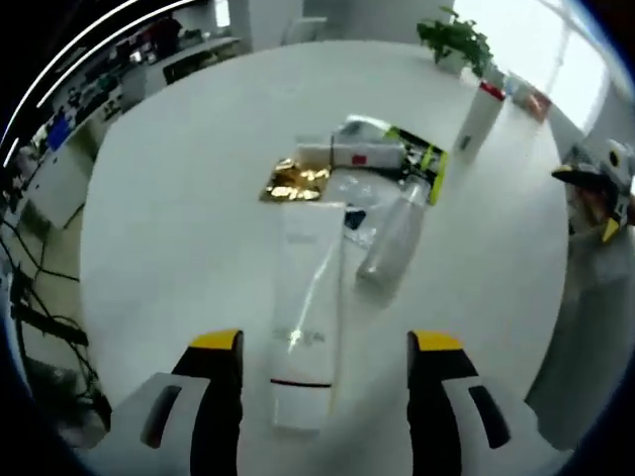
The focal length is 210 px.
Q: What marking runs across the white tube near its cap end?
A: A thin dark line.
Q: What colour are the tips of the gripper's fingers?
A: Yellow.
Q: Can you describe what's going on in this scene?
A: A wide-angle camera looks over a big white table in a bright indoor room, with black and yellow gripper fingers at the bottom of the view. A white tube lies in front, next to a clear bottle and a small pile of packets. A green plant and a few other items stand near the far edge.
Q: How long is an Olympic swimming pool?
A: An Olympic swimming pool is 50 metres long.
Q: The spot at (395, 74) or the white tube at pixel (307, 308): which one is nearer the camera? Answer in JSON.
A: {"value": "white tube at pixel (307, 308)"}
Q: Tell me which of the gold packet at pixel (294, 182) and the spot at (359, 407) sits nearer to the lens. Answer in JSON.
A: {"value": "spot at (359, 407)"}
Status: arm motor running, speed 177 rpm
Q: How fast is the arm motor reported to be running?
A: The arm motor is reported to be running at 177 rpm.
